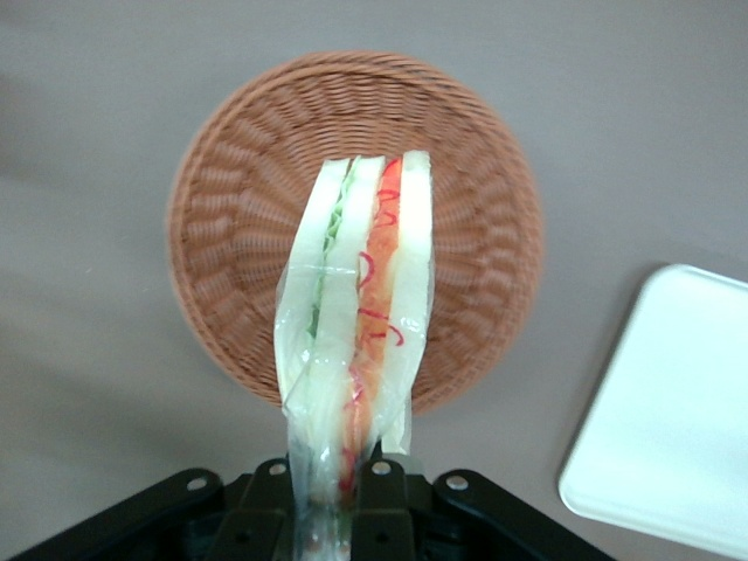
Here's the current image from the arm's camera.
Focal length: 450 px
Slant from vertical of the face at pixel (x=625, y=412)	90 degrees
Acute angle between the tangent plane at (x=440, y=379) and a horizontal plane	57 degrees
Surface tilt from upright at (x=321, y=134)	86 degrees
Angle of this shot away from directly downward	11 degrees
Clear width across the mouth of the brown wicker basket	0.270m
